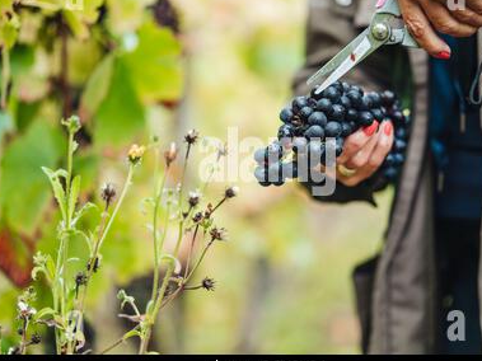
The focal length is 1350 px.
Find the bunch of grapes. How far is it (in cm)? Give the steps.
Position in the image: (330, 134)
Endpoints: (254, 158), (407, 111)
Span in the image = sqrt((407 - 254)^2 + (158 - 111)^2) = 160 px
Actual span: about 12.7 cm
Depth = focal length * actual span / span in the image = 1350 * 12.7 / 160 = 107.2 cm
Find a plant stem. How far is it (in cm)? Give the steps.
Position in the image: (98, 251)
Endpoints: (68, 350), (131, 164)
Span in the image = sqrt((131 - 68)^2 + (350 - 164)^2) = 196 px
Actual span: about 17.6 cm
Depth = focal length * actual span / span in the image = 1350 * 17.6 / 196 = 121.2 cm
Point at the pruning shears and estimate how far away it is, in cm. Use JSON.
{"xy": [375, 37], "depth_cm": 105.5}
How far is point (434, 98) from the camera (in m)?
1.401
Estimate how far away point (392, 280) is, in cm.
141.2
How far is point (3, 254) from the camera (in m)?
1.425
